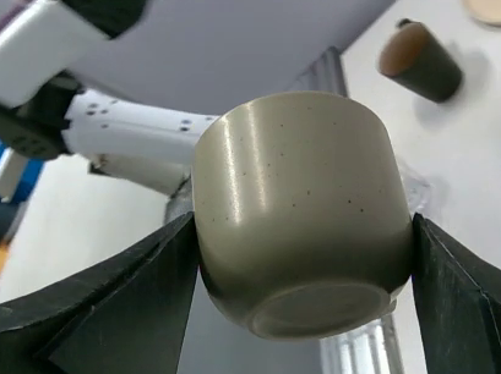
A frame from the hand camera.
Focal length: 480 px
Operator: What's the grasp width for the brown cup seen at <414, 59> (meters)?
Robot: 0.059
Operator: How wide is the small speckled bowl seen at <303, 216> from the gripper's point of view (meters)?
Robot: 0.057
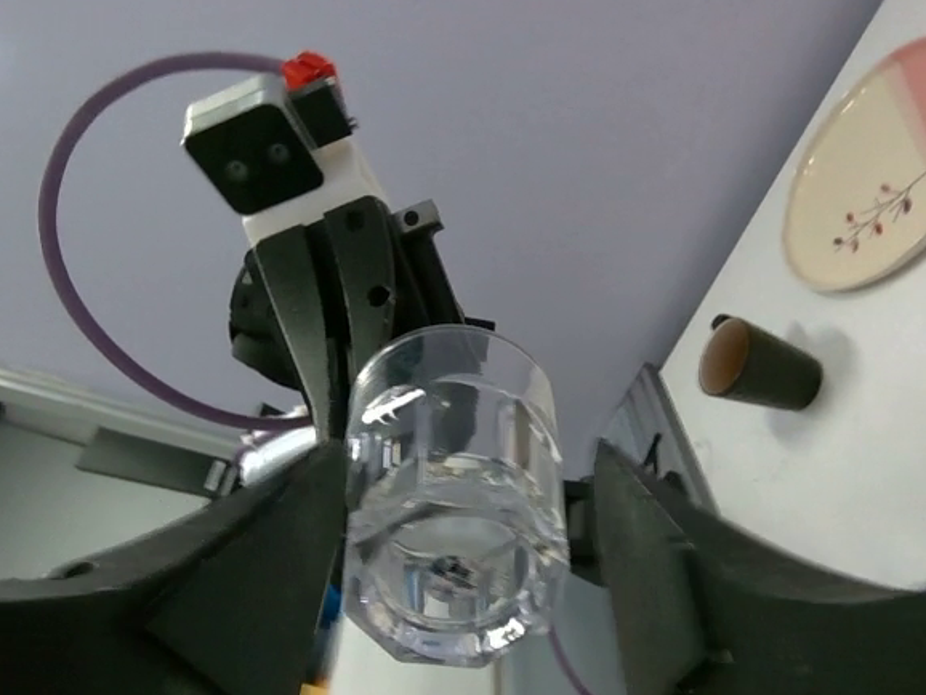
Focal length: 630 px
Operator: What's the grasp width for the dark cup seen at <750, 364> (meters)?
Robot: 0.057
